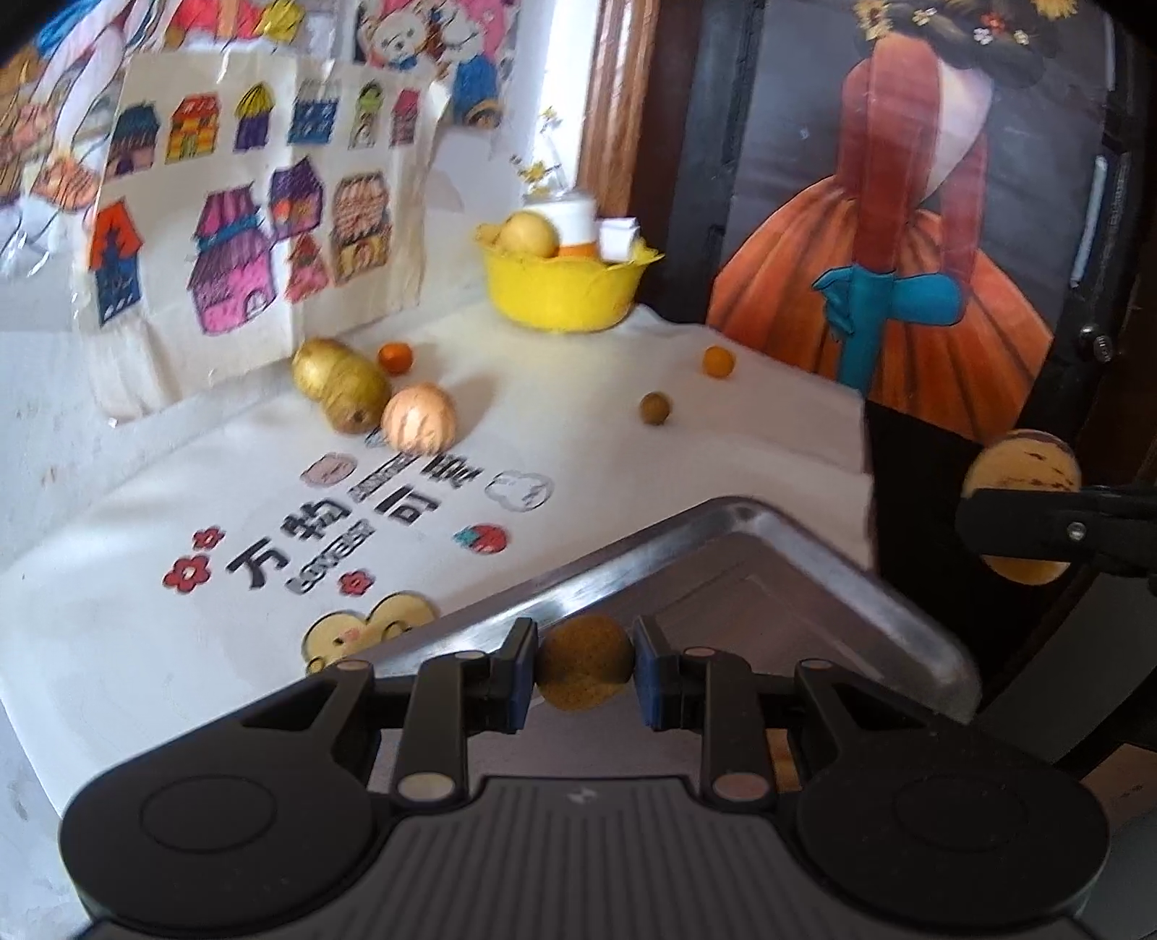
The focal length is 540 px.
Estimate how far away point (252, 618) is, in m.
0.23
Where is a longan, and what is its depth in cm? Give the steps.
Location: (585, 661)
Opposite edges: (585, 616), (585, 710)
Apparent size = 710 − 616 = 94 px
Physical size ≈ 2.5 cm
Distance from the camera = focal length × physical size / apparent size = 540 × 2.5 / 94 = 14.4 cm
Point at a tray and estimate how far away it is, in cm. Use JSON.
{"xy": [730, 528], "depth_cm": 32.9}
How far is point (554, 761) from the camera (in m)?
0.20
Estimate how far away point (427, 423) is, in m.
0.34
